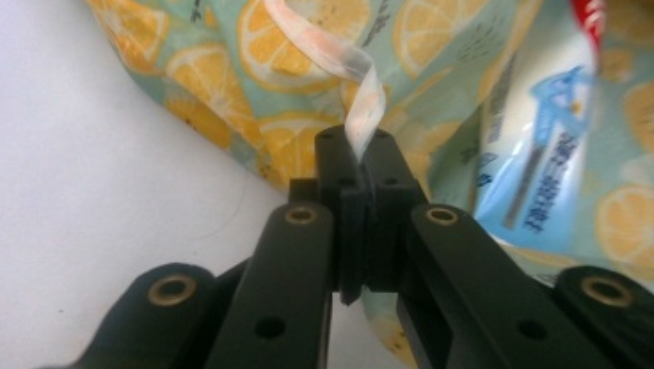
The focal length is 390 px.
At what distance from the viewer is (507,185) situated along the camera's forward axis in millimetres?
146

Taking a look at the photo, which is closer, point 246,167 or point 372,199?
point 372,199

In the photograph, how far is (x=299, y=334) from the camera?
5.2 cm

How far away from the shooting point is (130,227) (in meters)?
0.16

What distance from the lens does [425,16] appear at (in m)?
0.13

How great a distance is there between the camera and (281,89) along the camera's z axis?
12.2cm

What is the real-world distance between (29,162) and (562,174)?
0.22 m

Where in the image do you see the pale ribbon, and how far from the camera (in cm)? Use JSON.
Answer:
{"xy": [365, 116], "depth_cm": 10.6}

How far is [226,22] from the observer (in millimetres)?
125

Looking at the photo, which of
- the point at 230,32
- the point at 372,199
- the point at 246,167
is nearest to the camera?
the point at 372,199

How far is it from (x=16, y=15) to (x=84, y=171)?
0.10 meters

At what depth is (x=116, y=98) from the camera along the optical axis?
0.18 metres

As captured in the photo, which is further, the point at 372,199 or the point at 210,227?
the point at 210,227

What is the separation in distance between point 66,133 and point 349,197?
15.6 cm

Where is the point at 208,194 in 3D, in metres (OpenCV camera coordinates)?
(-0.052, 0.004, 0.169)

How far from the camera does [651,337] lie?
0.05 m

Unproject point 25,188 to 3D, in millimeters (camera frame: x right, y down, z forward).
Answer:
(-130, 2, 164)
